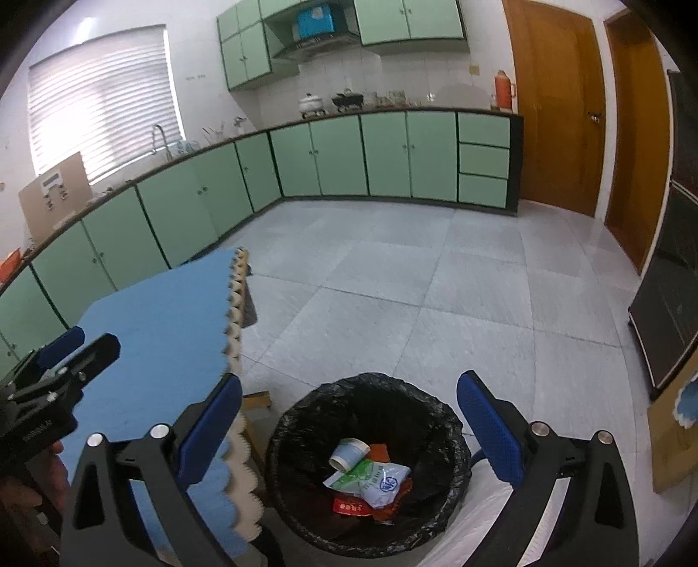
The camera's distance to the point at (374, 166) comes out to 1.92 m.
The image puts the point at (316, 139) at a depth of 1.96 m.
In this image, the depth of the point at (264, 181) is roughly 2.24 m.
